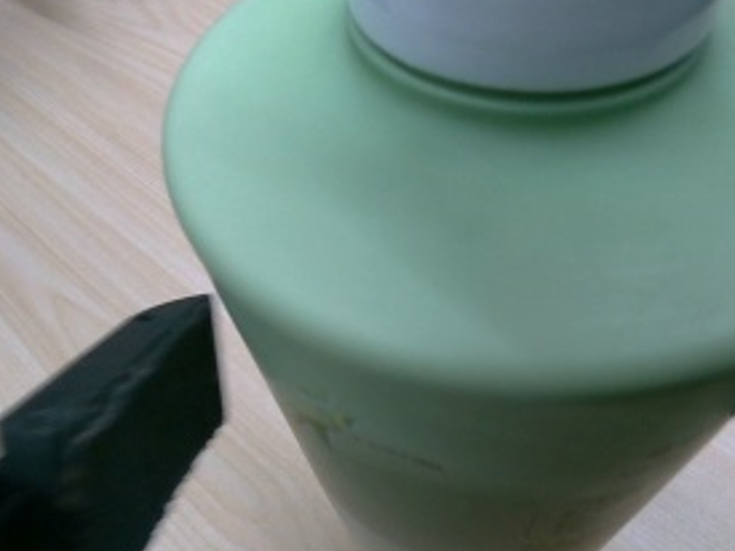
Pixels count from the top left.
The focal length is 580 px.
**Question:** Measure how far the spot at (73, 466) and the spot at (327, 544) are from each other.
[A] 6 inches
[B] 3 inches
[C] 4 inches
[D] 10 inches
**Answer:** [A] 6 inches

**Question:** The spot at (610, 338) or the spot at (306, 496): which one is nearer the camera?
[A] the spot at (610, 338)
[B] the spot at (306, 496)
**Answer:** [A] the spot at (610, 338)

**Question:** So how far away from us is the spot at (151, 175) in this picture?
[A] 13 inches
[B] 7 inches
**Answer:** [A] 13 inches

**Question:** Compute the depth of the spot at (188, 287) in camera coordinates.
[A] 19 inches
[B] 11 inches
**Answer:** [B] 11 inches

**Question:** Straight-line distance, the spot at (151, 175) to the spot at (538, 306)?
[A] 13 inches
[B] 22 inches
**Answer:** [A] 13 inches

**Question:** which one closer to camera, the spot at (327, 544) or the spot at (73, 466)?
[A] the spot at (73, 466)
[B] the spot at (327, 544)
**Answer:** [A] the spot at (73, 466)

